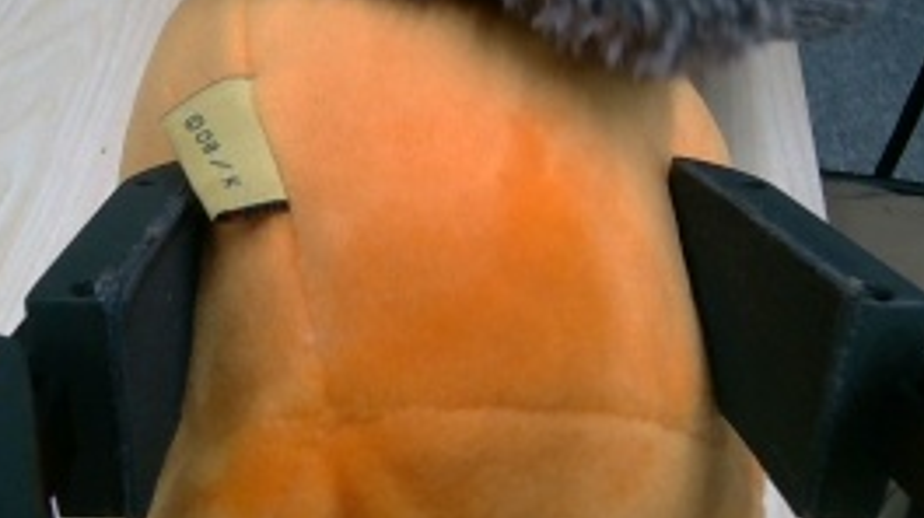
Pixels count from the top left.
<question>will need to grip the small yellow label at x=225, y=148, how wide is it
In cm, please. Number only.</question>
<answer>1.0</answer>
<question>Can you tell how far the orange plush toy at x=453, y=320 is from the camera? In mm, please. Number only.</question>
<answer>77</answer>
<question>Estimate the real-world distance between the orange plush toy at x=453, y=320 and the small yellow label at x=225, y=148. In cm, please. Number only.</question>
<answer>3.1</answer>
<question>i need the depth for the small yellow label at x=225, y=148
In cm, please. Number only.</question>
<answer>8.3</answer>
